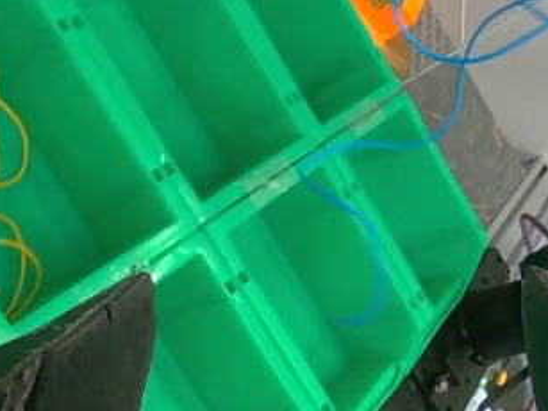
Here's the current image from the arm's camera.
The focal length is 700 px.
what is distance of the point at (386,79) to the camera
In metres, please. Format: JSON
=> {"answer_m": 0.537}
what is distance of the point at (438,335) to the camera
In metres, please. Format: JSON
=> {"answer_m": 0.579}
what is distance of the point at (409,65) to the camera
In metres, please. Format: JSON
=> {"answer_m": 0.685}
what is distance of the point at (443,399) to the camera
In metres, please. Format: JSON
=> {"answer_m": 0.563}
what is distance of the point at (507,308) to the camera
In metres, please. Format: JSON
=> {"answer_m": 0.566}
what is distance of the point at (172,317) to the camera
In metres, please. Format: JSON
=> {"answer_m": 0.412}
